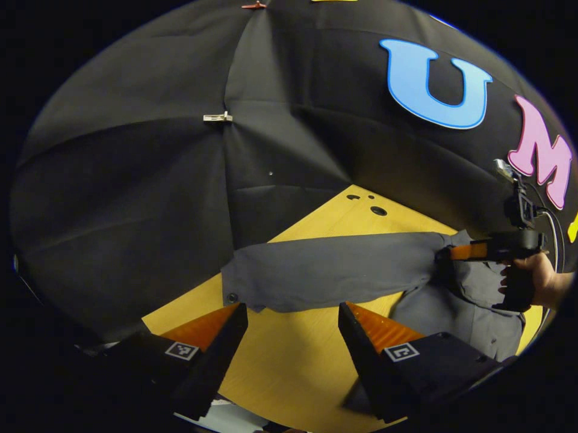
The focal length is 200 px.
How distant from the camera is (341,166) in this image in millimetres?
665

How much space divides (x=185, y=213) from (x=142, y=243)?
0.181m

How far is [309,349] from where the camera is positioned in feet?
0.614

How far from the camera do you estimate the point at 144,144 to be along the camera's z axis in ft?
1.208

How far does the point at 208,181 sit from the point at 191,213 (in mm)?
126

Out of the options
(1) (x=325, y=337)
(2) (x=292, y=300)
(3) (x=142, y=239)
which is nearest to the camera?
(1) (x=325, y=337)

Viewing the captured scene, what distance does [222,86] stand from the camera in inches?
17.19

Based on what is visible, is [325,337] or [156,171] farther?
[156,171]

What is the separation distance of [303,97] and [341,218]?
1.554 feet

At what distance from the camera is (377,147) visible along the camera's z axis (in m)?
0.514

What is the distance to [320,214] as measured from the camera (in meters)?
0.513

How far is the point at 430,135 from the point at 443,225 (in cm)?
35.3

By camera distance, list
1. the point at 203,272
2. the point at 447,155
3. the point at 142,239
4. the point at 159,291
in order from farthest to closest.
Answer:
the point at 203,272
the point at 159,291
the point at 142,239
the point at 447,155

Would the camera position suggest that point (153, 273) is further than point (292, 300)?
Yes

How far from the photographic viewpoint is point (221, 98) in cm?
45.9

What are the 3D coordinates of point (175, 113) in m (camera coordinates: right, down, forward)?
(-0.313, -0.325, 0.390)

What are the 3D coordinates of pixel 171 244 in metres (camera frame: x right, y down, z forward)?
(-0.381, 0.099, 0.534)

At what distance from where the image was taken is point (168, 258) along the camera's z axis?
53.7 centimetres

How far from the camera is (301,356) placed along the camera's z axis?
0.178 meters

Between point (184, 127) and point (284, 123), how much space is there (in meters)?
0.330

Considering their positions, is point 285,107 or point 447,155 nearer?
point 447,155

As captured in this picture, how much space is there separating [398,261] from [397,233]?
126 millimetres

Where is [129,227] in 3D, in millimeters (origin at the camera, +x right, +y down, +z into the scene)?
(-457, 31, 410)
